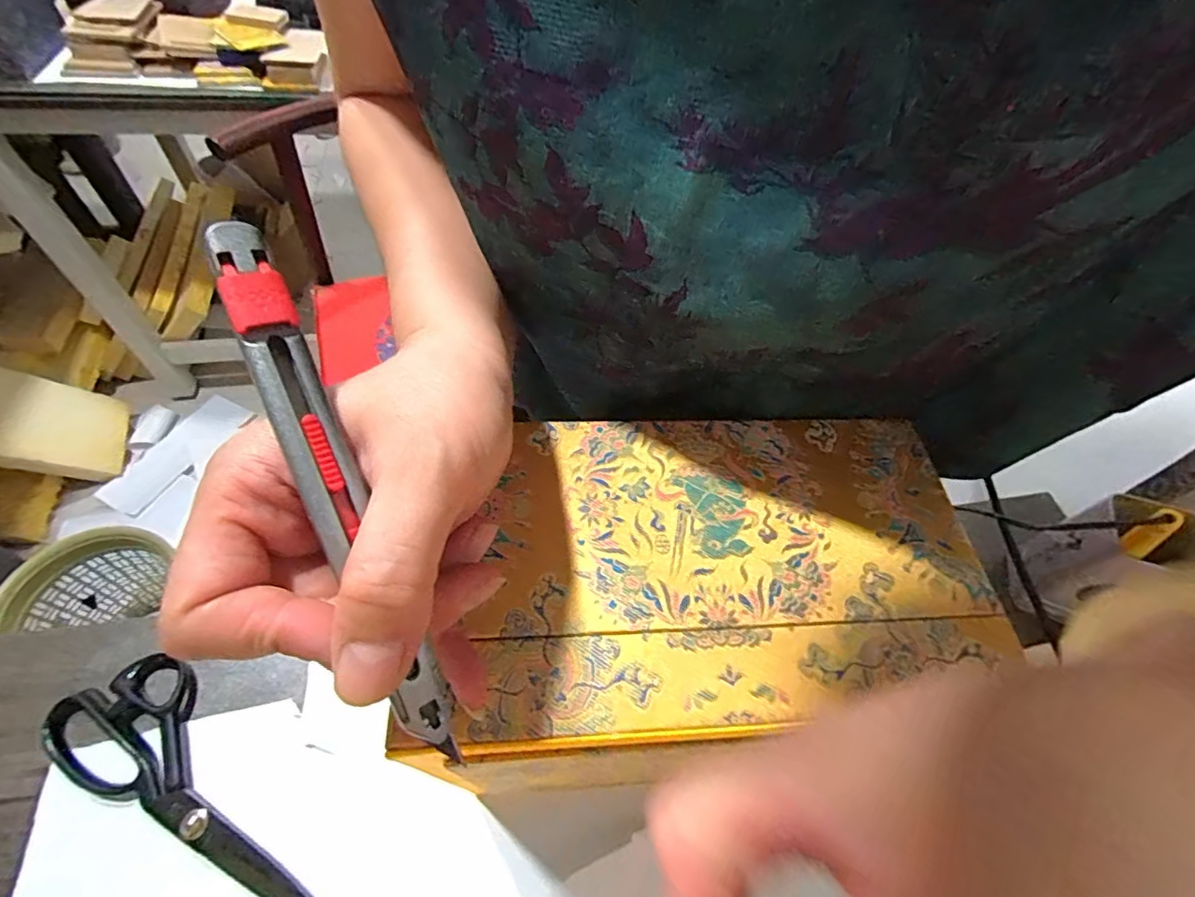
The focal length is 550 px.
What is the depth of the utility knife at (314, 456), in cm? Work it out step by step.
Opposite edges: (224, 222), (438, 749)
True size parallel to the image plane ~ 14.9 cm
Size in pixels = sqrt((438 - 224)**2 + (749 - 222)**2) = 569 px
Depth = focal length * true size / size in pixels = 550 * 14.9 / 569 = 14.4 cm
